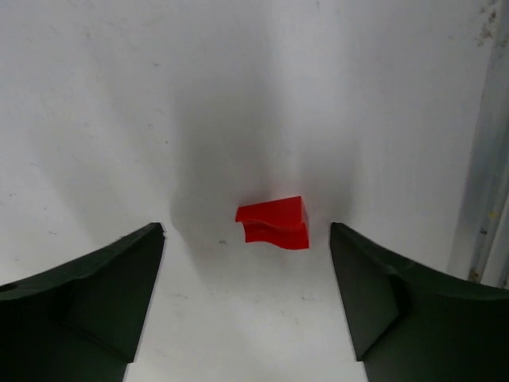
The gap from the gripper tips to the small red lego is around 0.021 meters.
